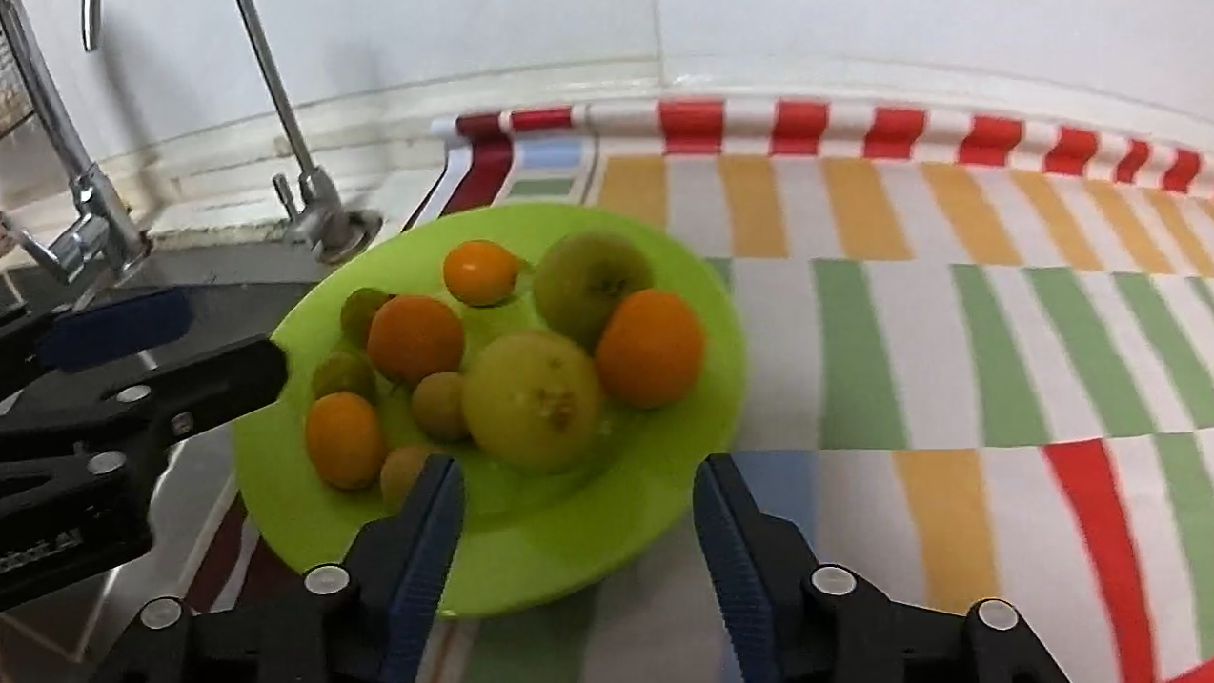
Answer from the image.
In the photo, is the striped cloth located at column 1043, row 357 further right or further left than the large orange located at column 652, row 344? right
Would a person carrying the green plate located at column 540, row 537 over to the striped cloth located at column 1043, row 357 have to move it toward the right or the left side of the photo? right
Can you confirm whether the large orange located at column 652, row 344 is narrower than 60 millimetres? Yep
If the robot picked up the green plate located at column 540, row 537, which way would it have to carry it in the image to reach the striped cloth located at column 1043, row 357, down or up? up
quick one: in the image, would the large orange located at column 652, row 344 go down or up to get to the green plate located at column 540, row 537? down
